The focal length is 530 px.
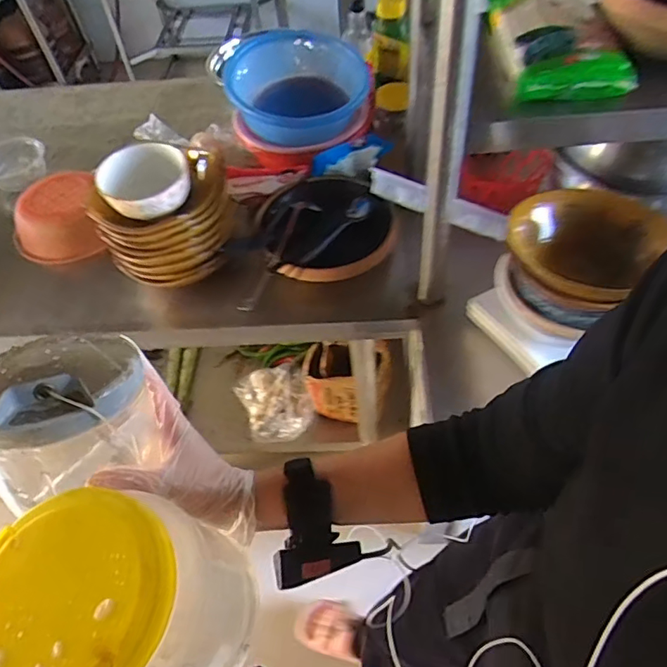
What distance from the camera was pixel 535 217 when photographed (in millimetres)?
789

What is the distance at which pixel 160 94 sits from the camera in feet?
3.979

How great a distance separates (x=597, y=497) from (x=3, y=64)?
8.318ft

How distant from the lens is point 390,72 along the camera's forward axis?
1.089m

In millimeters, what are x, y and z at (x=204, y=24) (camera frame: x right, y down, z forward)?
(-536, -1283, 2216)

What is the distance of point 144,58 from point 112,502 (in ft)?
7.862

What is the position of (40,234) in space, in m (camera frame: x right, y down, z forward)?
(-0.510, -0.172, 0.929)

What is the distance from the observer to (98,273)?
93.7 centimetres

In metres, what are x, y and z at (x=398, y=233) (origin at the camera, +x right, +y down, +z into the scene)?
(0.104, -0.160, 0.852)

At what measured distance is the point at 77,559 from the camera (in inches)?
11.67

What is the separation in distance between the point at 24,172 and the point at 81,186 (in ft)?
0.728

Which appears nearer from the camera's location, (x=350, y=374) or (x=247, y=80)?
(x=247, y=80)

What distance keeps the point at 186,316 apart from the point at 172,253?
104 millimetres

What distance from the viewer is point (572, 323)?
646 millimetres

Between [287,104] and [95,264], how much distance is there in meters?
0.537

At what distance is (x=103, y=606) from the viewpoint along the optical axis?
0.280 metres

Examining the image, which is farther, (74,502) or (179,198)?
(179,198)

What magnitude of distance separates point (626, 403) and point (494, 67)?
508 mm

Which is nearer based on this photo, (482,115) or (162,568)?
(162,568)

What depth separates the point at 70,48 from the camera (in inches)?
93.07

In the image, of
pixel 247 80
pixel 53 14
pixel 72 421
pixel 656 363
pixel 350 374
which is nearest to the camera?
pixel 656 363

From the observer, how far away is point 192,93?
1.209m

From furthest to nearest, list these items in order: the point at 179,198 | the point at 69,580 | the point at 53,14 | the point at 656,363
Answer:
the point at 53,14, the point at 179,198, the point at 69,580, the point at 656,363
